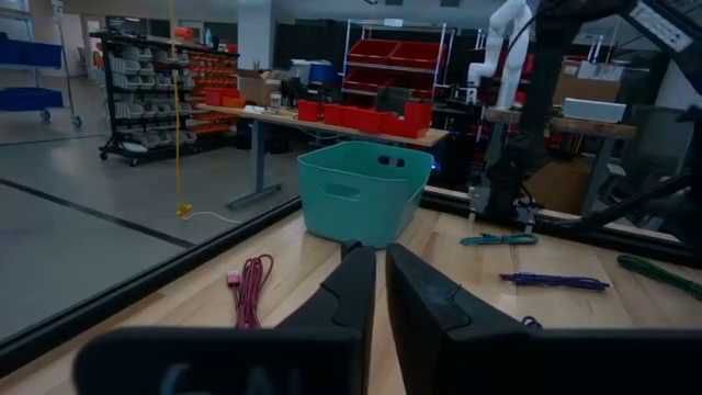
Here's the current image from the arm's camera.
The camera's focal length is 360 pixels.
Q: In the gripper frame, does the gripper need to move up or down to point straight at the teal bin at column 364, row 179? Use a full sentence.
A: In the gripper's frame, the vertical direction toward the teal bin at column 364, row 179 is down.
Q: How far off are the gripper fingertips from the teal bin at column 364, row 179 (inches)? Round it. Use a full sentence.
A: Measured from the fingertips, the teal bin at column 364, row 179 is 15 inches away.
